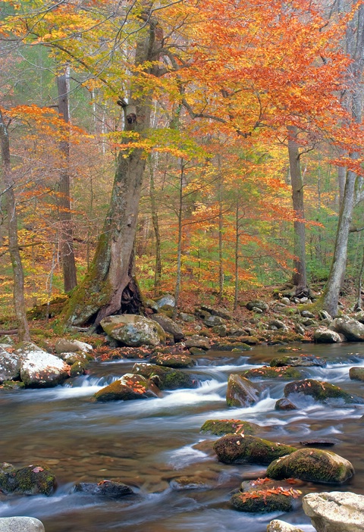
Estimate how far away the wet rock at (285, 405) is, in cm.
699.2
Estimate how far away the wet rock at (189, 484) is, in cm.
443.0
